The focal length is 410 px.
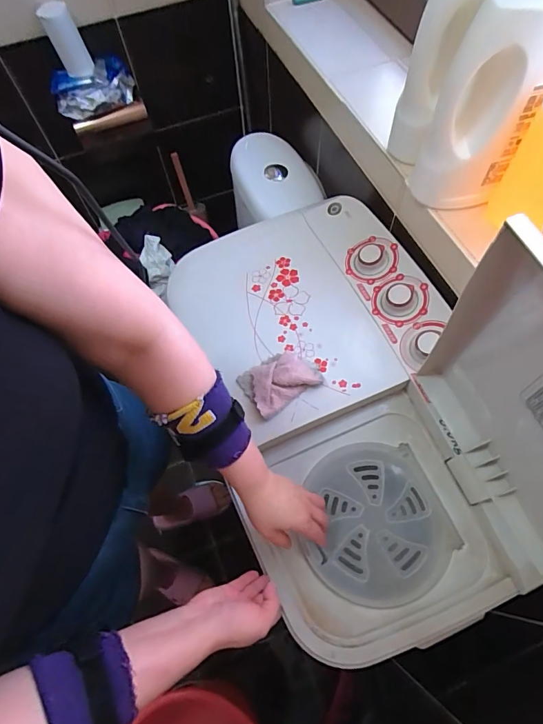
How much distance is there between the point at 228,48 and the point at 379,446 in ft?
4.242

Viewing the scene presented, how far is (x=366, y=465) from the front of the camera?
0.617m

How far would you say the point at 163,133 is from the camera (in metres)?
1.353

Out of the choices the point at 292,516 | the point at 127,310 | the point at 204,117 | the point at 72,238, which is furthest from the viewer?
the point at 204,117

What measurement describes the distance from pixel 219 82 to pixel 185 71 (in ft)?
0.380

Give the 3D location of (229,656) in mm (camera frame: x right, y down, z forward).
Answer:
(-131, 918, 1239)

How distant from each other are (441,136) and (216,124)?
3.490 ft

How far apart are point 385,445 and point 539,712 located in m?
0.452

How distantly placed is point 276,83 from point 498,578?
113.7 centimetres

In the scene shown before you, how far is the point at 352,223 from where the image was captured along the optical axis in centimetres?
76.4

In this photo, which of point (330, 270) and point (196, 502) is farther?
point (196, 502)

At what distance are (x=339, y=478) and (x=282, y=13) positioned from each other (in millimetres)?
1000

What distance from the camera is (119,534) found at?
0.474 meters

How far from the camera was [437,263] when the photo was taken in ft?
2.210

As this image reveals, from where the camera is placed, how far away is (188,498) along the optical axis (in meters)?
1.322

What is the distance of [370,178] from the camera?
30.93 inches

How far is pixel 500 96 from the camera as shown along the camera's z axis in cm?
48.1

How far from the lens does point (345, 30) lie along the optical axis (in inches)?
33.72

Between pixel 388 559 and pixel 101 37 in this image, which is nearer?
pixel 388 559

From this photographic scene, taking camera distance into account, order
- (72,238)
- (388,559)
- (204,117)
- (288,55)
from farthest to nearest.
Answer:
1. (204,117)
2. (288,55)
3. (388,559)
4. (72,238)

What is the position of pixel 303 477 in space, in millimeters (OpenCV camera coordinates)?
(49, 178, 616)

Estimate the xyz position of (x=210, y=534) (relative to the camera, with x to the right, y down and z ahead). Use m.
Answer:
(-0.200, 0.571, 1.322)

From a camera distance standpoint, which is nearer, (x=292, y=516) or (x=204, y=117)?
(x=292, y=516)
